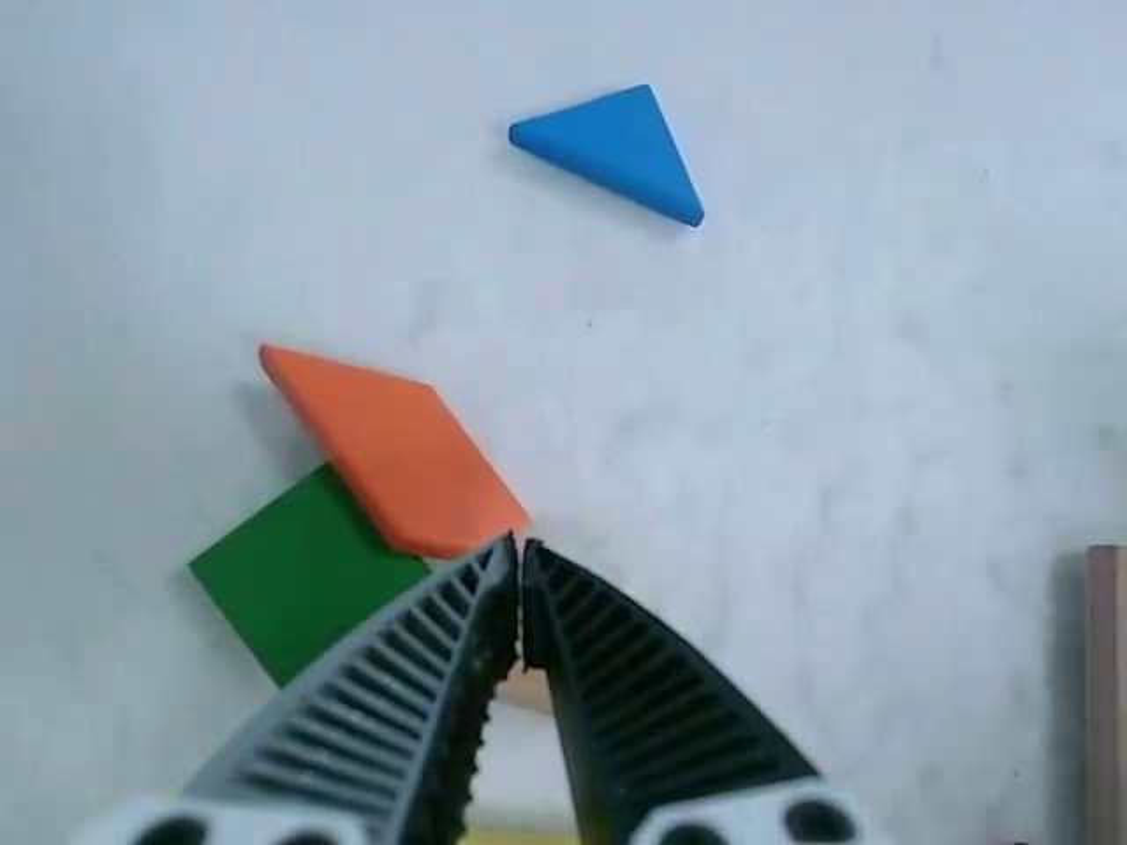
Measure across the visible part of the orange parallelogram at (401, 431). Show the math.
Actual size ≈ 2.5 cm
Edge pixels: (342, 476), (444, 401)
Size in pixels = √((444 - 342)² + (476 - 401)²) = 127 px
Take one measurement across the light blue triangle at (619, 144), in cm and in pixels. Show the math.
Actual size ≈ 2.4 cm
Edge pixels: (600, 187), (646, 85)
Size in pixels = √((646 - 600)² + (187 - 85)²) = 112 px
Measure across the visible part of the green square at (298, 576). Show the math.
Actual size ≈ 3.1 cm
Edge pixels: (232, 626), (370, 522)
Size in pixels = √((370 - 232)² + (626 - 522)²) = 173 px
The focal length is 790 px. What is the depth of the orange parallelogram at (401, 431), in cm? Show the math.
Distance from the camera = focal length × actual size / size in pixels = 790 × 2.5 / 127 = 15.6 cm
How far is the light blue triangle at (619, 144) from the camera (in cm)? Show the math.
Distance from the camera = focal length × actual size / size in pixels = 790 × 2.4 / 112 = 16.9 cm
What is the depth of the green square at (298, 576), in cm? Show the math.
Distance from the camera = focal length × actual size / size in pixels = 790 × 3.1 / 173 = 14.2 cm
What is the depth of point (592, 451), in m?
0.17
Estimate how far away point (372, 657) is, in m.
0.10
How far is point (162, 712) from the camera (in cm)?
15.5
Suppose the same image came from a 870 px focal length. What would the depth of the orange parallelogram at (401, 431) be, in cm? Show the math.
Distance from the camera = focal length × actual size / size in pixels = 870 × 2.5 / 127 = 17.1 cm
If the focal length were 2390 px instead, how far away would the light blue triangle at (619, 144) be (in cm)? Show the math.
Distance from the camera = focal length × actual size / size in pixels = 2390 × 2.4 / 112 = 51.2 cm
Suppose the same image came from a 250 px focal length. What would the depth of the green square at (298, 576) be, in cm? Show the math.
Distance from the camera = focal length × actual size / size in pixels = 250 × 3.1 / 173 = 4.5 cm
